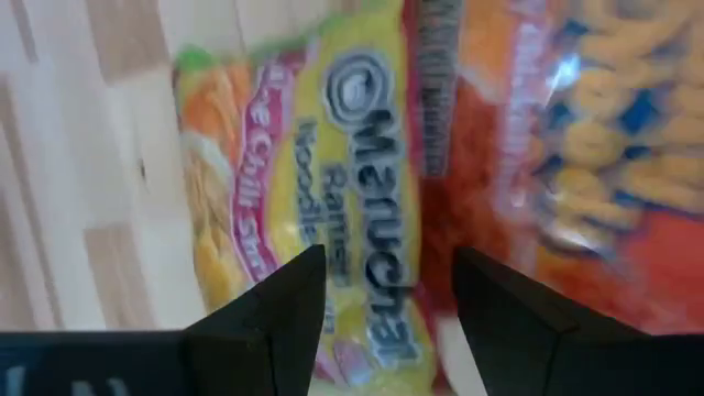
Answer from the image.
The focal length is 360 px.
Seen from the gripper's frame, the fingertips reach the glossy green-and-pink noodle packet @ column 330, row 198 by moving two centimetres to the left, two centimetres up and one centimetre forward.
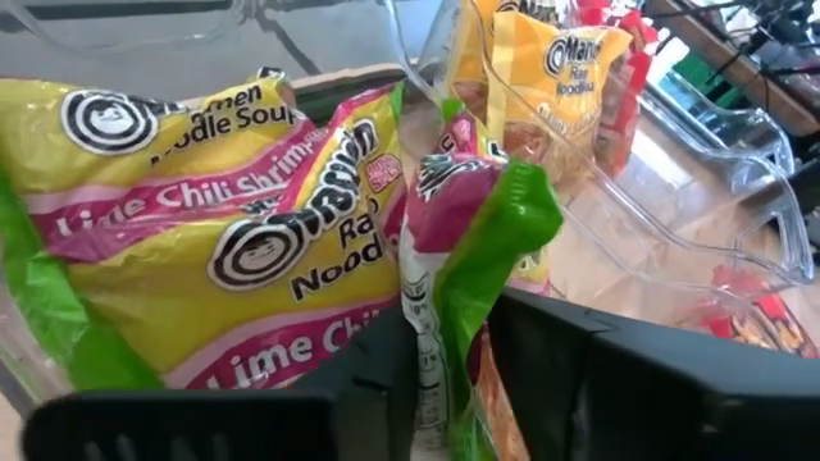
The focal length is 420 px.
Seen from the gripper's frame, the fingertips reach the green packet @ column 441, row 295 by moving zero centimetres to the left, one centimetre up and two centimetres back.
